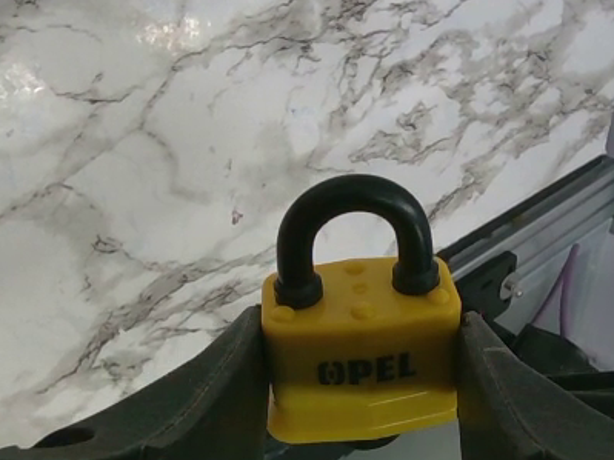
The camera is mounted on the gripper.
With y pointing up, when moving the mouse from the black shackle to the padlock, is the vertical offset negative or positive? negative
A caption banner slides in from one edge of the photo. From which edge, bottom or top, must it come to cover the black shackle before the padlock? top
